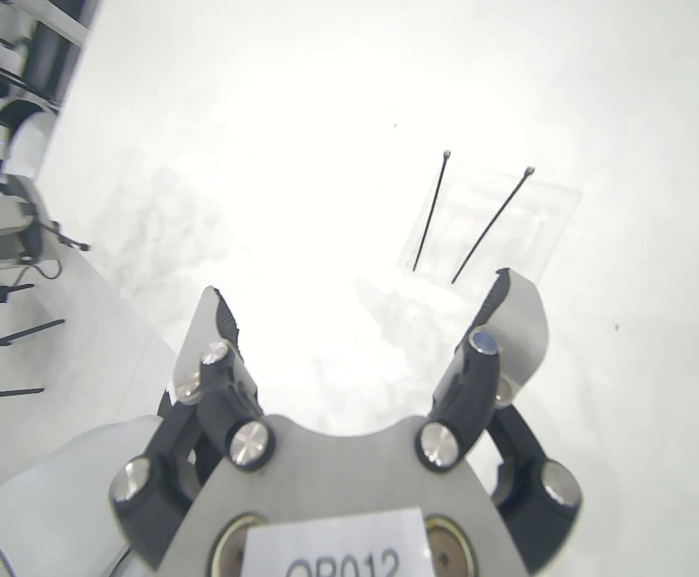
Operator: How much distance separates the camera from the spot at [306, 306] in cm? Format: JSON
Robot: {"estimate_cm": 25.7}
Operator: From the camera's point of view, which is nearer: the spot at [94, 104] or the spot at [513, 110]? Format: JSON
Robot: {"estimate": "spot at [513, 110]"}
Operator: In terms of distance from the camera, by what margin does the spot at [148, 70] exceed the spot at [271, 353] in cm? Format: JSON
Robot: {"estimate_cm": 7.7}
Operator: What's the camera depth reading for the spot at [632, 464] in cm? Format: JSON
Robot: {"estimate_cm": 16.7}
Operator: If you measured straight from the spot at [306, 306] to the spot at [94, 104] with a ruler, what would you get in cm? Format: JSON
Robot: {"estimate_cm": 49.5}
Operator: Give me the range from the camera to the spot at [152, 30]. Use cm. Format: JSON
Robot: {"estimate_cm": 34.3}
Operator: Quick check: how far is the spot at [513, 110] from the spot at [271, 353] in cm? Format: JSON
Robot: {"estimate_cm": 31.8}
